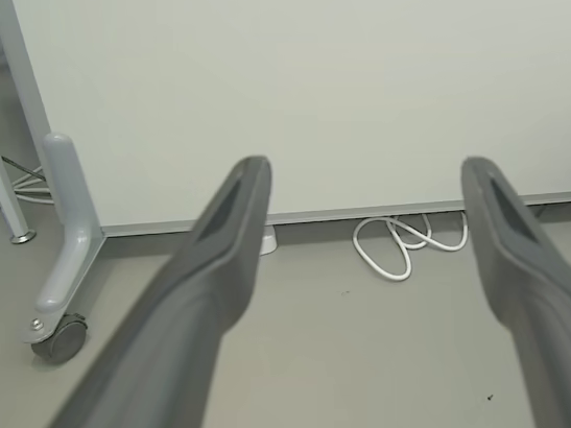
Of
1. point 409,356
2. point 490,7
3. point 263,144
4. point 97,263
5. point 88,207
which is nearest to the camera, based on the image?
point 490,7

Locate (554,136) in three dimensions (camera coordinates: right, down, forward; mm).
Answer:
(419, -117, 730)

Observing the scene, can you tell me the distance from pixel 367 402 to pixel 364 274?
0.220m

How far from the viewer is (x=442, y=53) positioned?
0.662 meters

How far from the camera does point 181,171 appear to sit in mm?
796

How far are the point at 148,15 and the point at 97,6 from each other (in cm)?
6.1

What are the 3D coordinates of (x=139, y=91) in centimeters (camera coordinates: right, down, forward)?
(-19.7, -16.9, 72.2)

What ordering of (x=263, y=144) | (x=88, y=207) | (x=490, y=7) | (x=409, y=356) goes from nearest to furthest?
(x=490, y=7) → (x=409, y=356) → (x=263, y=144) → (x=88, y=207)

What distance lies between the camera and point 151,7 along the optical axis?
0.651 m

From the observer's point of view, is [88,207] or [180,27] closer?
[180,27]

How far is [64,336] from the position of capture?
2.450 ft

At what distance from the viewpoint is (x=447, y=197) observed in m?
0.804

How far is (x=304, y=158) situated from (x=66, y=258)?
1.195 ft

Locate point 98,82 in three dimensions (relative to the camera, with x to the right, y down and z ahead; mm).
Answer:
(-248, -178, 718)

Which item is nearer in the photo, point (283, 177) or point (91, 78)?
point (91, 78)

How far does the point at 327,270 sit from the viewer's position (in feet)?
2.730

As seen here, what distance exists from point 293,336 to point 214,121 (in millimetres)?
319

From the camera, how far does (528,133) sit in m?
0.728

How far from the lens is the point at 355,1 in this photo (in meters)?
0.626

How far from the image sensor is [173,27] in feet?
2.179

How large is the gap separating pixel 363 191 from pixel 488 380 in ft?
1.062

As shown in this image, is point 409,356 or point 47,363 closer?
point 409,356

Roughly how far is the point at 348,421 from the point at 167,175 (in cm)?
42.5
